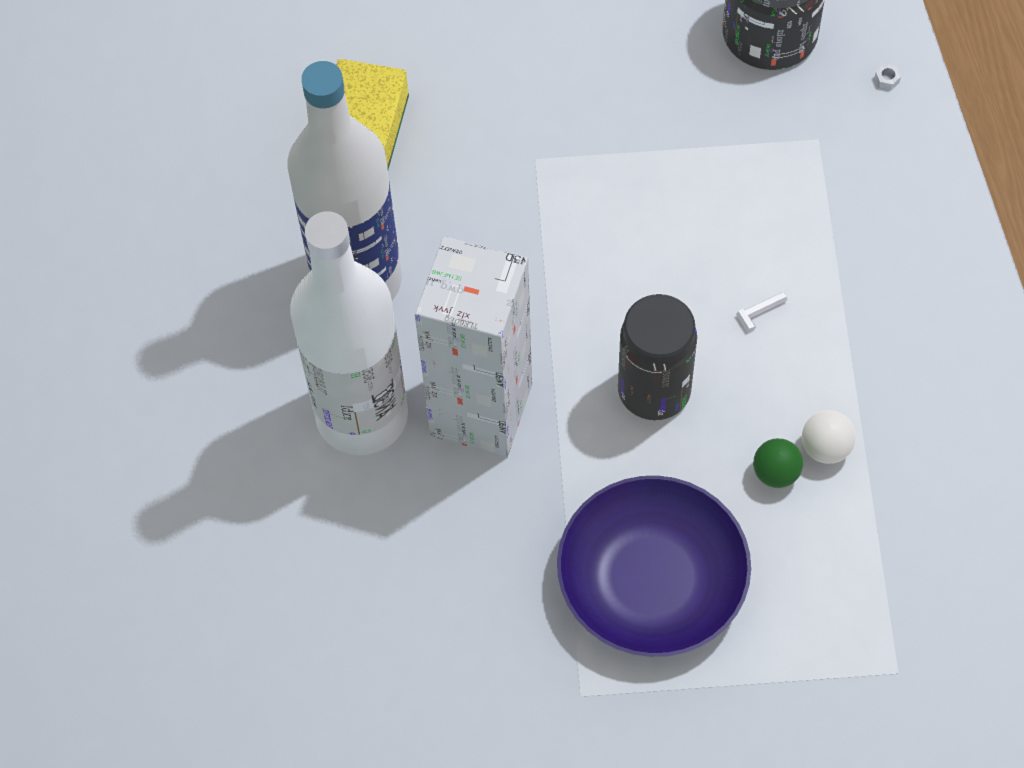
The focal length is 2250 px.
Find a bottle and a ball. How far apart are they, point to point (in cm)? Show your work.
Bottle: pixel (348, 344), depth ≈ 165.7 cm
Ball: pixel (778, 463), depth ≈ 177.5 cm
Offset in the image plane ≈ 34.3 cm
Depth offset = 177.5 - 165.7 = 11.8 cm
Distance = √(offset in the image plane² + depth offset²) = √(34.3² + 11.8²) = 36.3 cm
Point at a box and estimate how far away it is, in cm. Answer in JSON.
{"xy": [475, 345], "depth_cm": 165.7}
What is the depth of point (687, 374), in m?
1.78
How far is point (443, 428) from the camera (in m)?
1.81
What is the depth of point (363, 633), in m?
1.76
